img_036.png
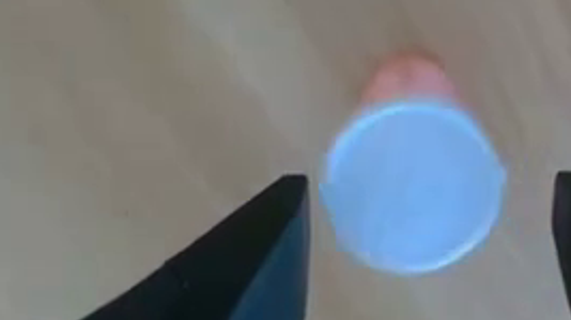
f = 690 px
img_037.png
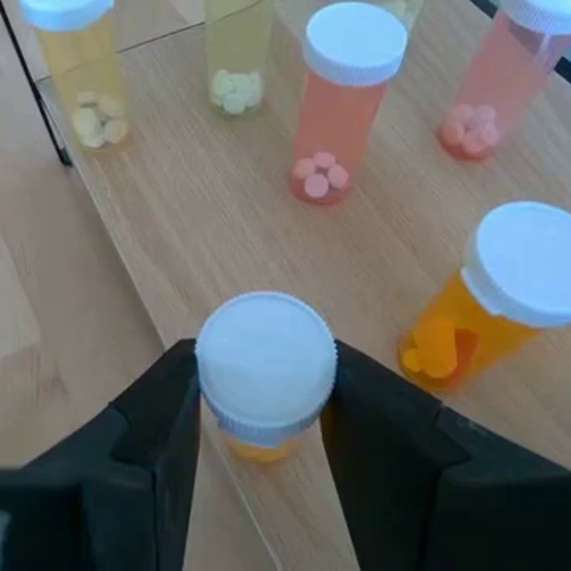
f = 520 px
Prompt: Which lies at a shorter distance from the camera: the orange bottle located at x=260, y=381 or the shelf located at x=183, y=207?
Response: the orange bottle

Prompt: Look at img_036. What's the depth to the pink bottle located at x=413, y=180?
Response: approx. 4 in

